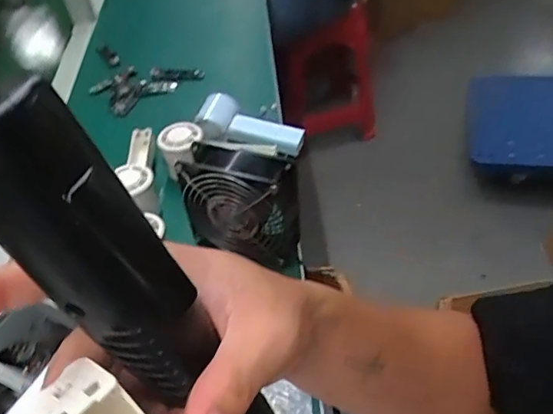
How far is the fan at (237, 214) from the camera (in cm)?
55.6
